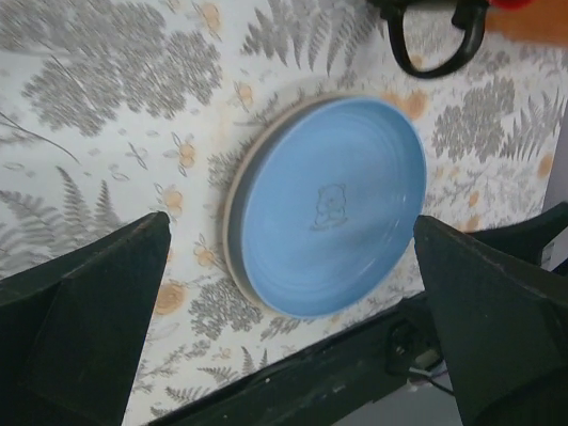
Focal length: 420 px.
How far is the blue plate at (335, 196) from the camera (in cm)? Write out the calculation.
Physical size: about 19.4 cm
Edge pixels: (294, 317), (370, 98)
Apparent size = sqrt((370 - 294)^2 + (317 - 98)^2) = 232 px
Depth = focal length * physical size / apparent size = 420 * 19.4 / 232 = 35.1 cm
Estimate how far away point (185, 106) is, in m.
0.29
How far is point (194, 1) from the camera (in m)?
0.27
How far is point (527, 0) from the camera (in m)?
0.29
